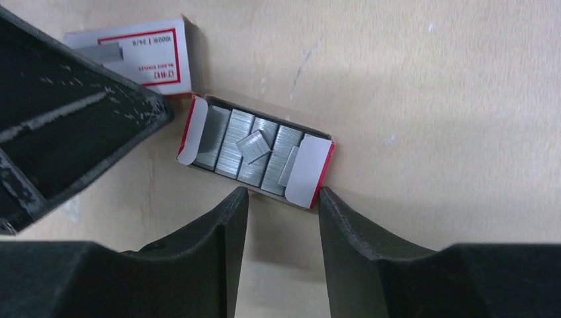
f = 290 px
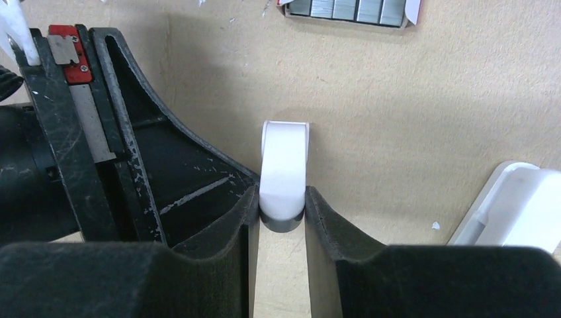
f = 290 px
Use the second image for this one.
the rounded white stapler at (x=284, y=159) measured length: 60 millimeters
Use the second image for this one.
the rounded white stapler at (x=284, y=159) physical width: 22 millimeters
